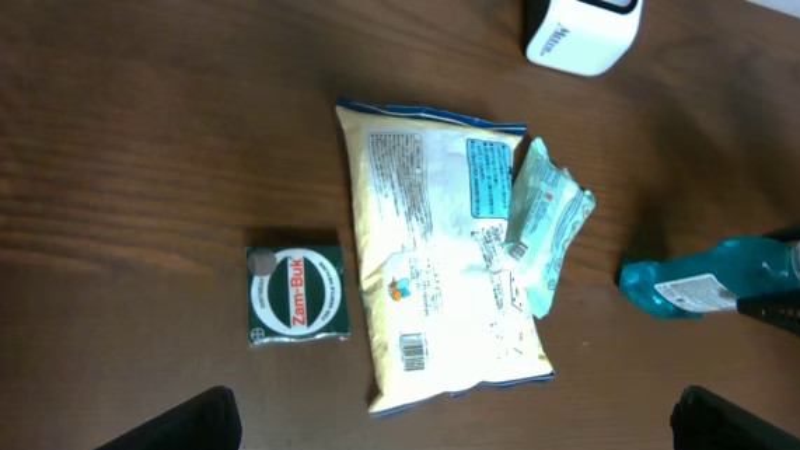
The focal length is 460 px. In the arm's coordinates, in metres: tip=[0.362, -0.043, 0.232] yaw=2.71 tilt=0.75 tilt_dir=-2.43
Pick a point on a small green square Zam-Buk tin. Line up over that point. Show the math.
Small green square Zam-Buk tin: pixel (297, 274)
Going straight down, the gripper lands at: (324, 367)
Offset right in the image ≈ -0.024 m
Offset up in the image ≈ 0.061 m
Image right, in the arm's axes = (cos(yaw), sin(yaw)) = (cos(2.71), sin(2.71)) = (-0.908, 0.418)
Image up, in the arm's axes = (-sin(yaw), cos(yaw)) = (-0.418, -0.908)
Move = offset right × image right + offset up × image up = -0.024 × (-0.908, 0.418) + 0.061 × (-0.418, -0.908) = (-0.004, -0.065) m
New position = tip + move = (0.362, -0.043) + (-0.004, -0.065) = (0.358, -0.108) m
Length of the move = √((-0.004)² + (-0.065)²) = 0.065 m
Lined up already (within 0.02 m)? 0.065 ≥ 0.02, so no
